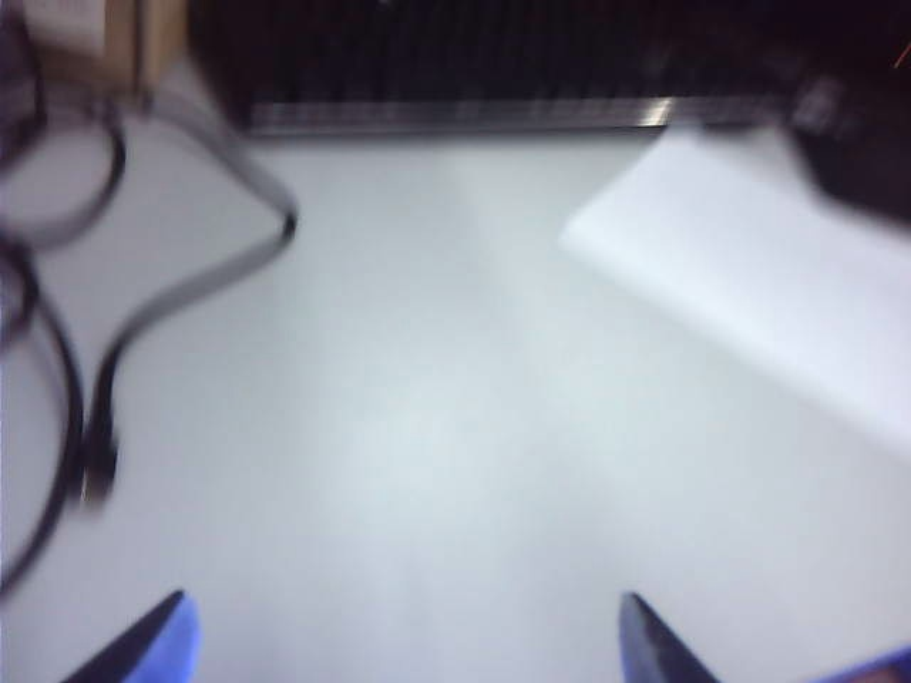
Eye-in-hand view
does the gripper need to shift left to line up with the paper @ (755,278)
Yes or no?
No

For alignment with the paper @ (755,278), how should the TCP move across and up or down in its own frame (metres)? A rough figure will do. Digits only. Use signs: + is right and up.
[0.18, -0.07]

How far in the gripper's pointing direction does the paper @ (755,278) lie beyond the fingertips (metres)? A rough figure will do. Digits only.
0.29

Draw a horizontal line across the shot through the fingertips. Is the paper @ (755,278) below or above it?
Above

